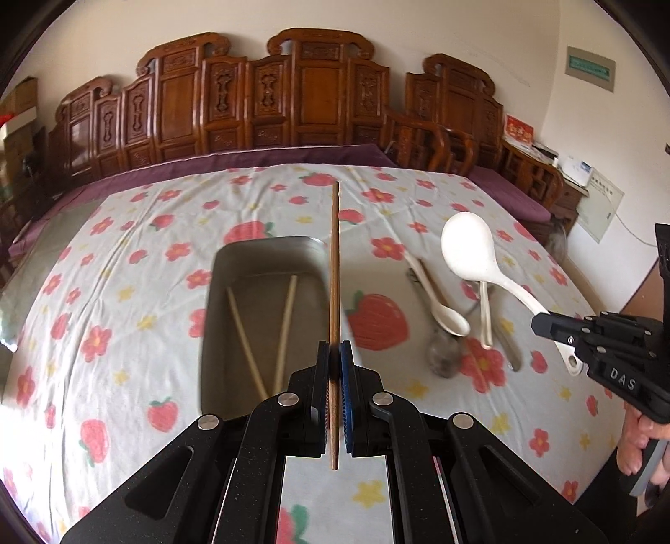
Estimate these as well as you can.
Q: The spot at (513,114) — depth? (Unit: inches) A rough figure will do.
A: 44 in.
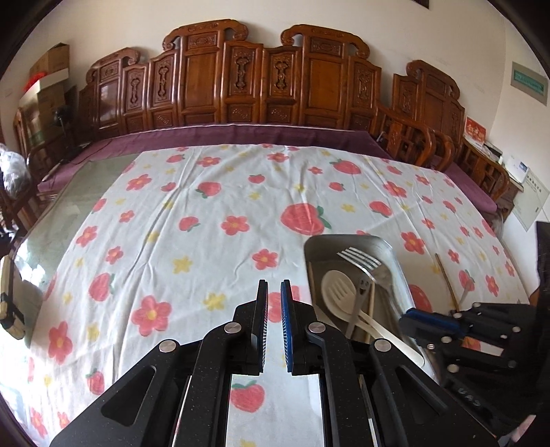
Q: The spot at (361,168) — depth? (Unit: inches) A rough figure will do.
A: 20 in.
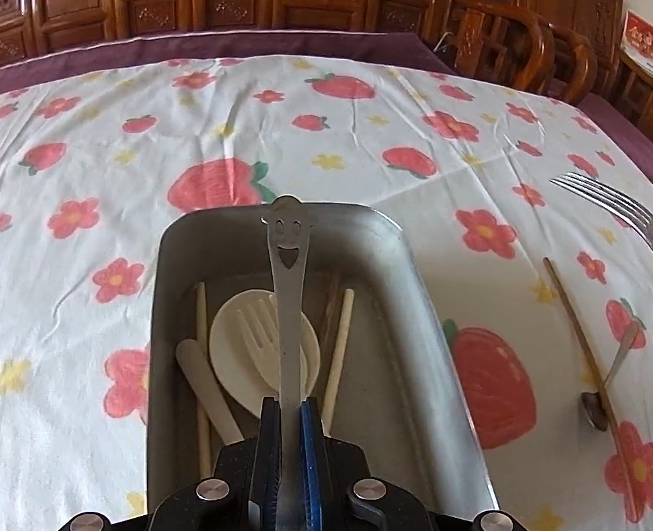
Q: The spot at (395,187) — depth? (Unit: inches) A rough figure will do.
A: 13 in.
